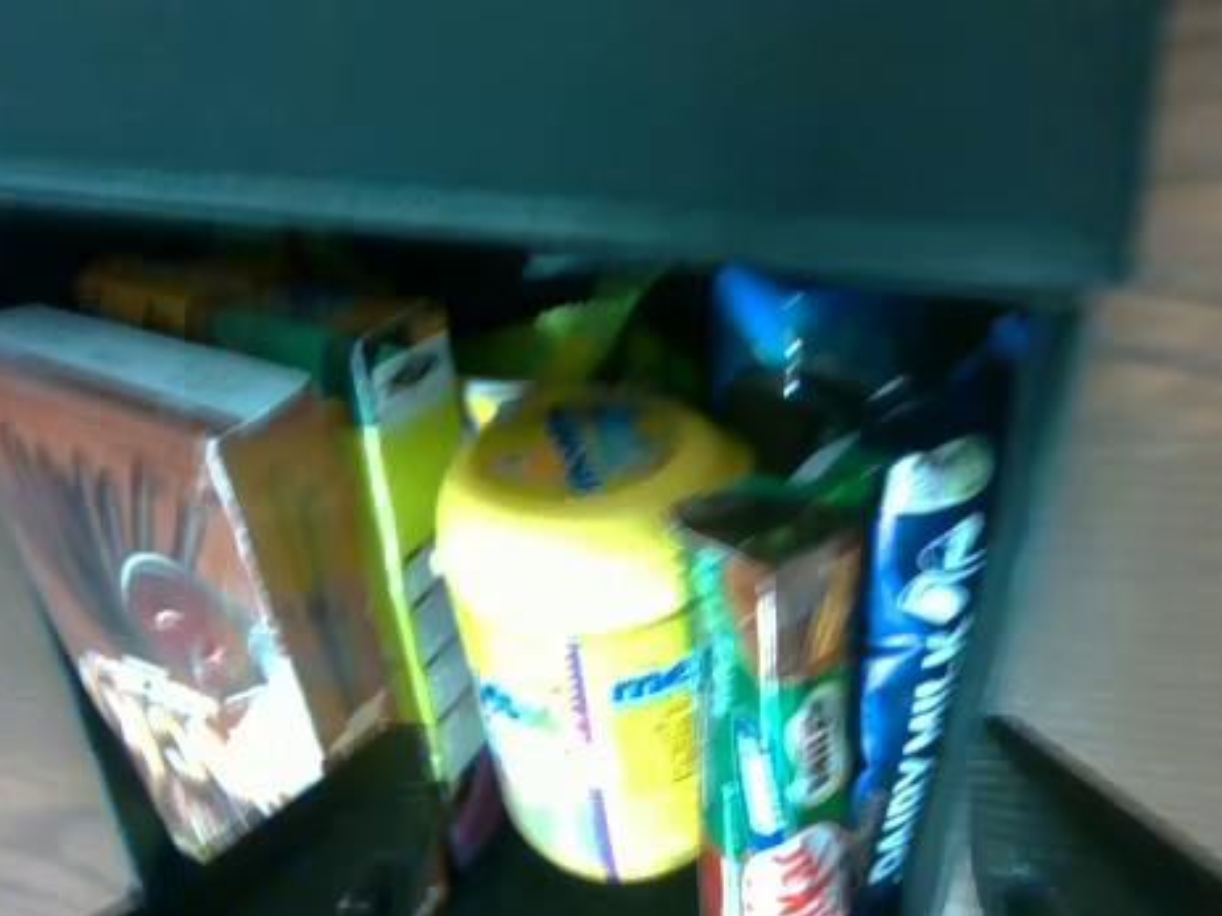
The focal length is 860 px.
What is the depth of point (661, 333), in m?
0.19
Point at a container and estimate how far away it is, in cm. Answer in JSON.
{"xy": [571, 476], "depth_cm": 14.6}
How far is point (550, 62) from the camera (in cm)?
11.7
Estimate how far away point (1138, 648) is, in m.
0.21
